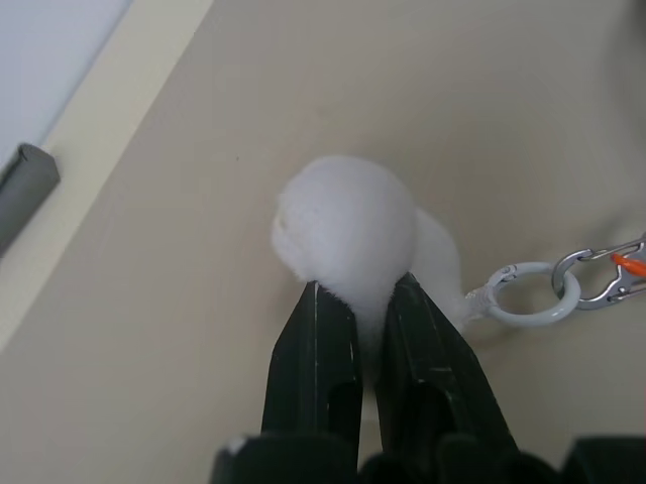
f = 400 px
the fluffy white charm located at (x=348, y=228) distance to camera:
7.9 cm
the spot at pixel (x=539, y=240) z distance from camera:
10.1 cm
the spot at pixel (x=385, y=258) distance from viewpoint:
7.6 cm
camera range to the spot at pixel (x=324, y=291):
7.4 cm
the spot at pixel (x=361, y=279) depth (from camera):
7.3 cm
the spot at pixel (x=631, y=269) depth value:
8.8 cm
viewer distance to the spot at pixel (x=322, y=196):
8.2 cm
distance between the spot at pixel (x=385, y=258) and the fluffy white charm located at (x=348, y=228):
0.9 cm
